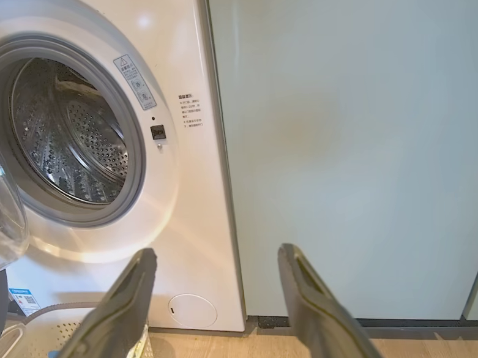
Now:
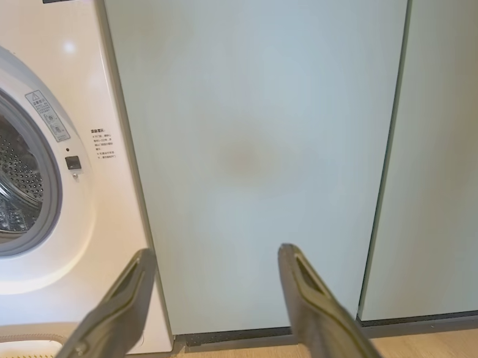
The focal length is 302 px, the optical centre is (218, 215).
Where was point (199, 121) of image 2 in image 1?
[297, 82]
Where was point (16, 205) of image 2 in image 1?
[97, 178]
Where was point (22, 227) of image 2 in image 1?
[103, 199]
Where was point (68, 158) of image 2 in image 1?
[153, 128]
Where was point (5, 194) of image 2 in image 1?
[87, 167]
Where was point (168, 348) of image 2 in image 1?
[241, 328]
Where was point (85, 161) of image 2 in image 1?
[170, 131]
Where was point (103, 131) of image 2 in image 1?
[191, 97]
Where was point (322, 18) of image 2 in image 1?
out of view
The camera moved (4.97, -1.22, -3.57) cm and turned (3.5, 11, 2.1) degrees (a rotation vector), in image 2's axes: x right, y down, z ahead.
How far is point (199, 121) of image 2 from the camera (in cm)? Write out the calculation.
Match in image 1: (297, 82)
Lens distortion: small
Corrected for the turn = (297, 82) rotated by (-3.5, -11, -2.1) degrees = (232, 105)
Disparity in x = 232 - 199 = 33 px
Pixels from centre = 232 - 218 = 14 px
Depth = (focal length * move right - pixels from centre * move ahead) / disparity = (302 * 4.97 - 14 * (-3.57)) / 33 = (1500.94 - (-49.98)) / 33 = 1550.92 / 33 = 47.0 cm
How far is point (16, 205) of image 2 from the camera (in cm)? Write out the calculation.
Match in image 1: (97, 178)
Lens distortion: small
Corrected for the turn = (97, 178) rotated by (-3.5, -11, -2.1) degrees = (23, 200)
Disparity in x = 23 - 16 = 7 px, too small to triangulate
Depth by eye: about 57.6 cm
